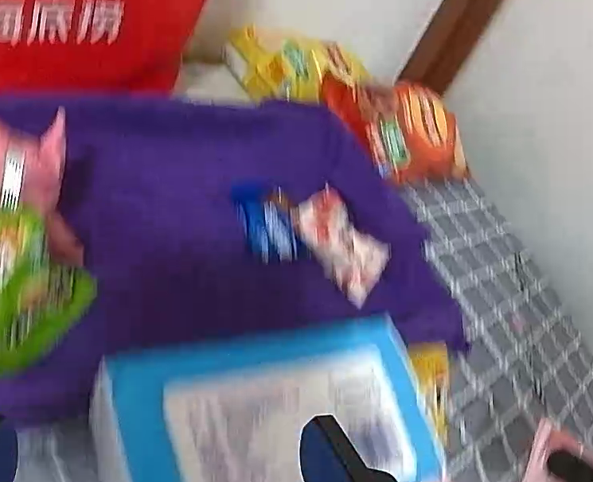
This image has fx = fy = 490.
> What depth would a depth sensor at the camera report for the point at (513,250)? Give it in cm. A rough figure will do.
Roughly 54 cm.
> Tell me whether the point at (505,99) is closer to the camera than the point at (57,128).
No.
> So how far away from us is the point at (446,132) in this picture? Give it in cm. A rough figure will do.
Roughly 51 cm.
